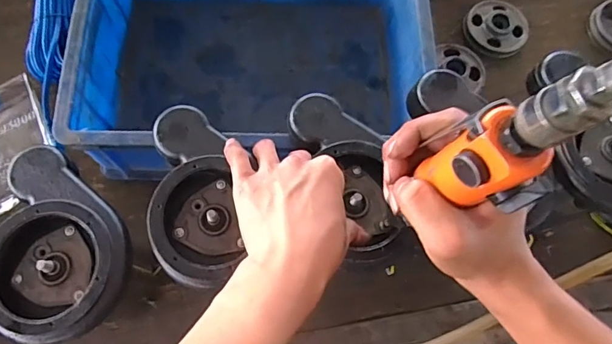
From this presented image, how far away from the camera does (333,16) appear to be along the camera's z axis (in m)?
0.71

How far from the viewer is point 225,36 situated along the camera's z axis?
674 millimetres

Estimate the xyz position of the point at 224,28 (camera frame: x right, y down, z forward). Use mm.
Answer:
(-123, -217, 678)

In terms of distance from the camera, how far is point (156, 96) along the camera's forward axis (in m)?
0.62

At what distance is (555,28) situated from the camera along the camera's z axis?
0.73m

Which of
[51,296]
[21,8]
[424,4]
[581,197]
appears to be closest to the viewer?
[51,296]

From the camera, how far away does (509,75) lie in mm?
701

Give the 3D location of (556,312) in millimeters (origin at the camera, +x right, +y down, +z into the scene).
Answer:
(151, 84, 300)

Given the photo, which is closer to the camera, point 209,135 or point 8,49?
point 209,135

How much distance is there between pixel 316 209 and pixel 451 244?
96 mm

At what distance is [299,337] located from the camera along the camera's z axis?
553 millimetres

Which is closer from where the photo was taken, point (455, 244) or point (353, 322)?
point (455, 244)

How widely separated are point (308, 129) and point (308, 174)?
0.321ft

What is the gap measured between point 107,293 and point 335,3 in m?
0.54

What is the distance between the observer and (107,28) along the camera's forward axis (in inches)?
22.40

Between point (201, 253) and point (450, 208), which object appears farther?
point (201, 253)

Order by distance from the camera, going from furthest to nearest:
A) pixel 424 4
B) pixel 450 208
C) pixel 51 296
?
pixel 424 4
pixel 51 296
pixel 450 208

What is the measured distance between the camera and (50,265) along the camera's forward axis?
1.247 ft

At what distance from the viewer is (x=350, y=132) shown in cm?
43.9

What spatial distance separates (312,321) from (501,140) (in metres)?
0.40

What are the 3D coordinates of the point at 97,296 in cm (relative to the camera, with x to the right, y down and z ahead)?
(-17.1, 10.1, 37.2)

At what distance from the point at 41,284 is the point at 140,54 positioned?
374mm

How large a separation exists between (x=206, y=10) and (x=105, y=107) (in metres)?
0.23
